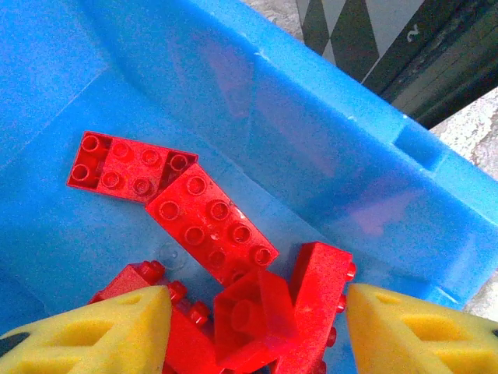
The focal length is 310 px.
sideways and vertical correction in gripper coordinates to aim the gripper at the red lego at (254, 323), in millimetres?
1 millimetre to the left and 26 millimetres down
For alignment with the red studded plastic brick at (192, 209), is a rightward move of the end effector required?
No
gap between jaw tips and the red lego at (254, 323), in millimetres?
Around 30 millimetres
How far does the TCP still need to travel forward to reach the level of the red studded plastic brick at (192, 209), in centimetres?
Around 5.5 centimetres
